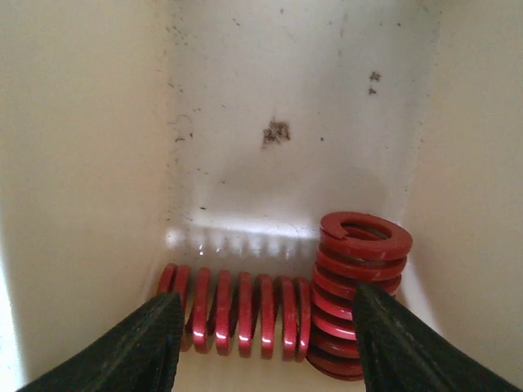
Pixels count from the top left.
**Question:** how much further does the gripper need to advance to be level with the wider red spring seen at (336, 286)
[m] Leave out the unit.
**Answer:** 0.010

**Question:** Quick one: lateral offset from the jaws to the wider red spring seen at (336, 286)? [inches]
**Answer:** right 1.0

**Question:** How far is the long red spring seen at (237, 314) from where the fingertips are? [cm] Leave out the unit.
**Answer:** 2.2

